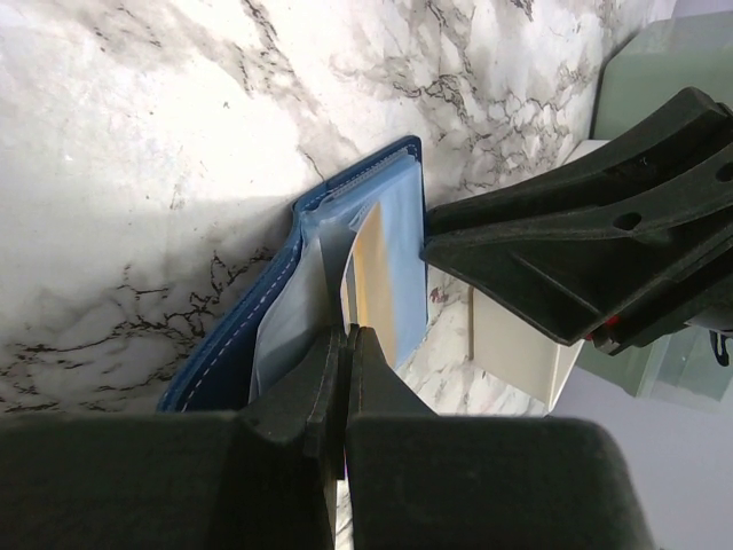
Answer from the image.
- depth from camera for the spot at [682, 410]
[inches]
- 27.0 in.
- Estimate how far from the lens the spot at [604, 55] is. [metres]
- 0.412 m.
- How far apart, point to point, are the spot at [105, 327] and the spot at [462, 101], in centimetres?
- 18.3 cm.
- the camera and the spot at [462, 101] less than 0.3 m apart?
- Yes.
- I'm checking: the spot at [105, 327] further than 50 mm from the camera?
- Yes.
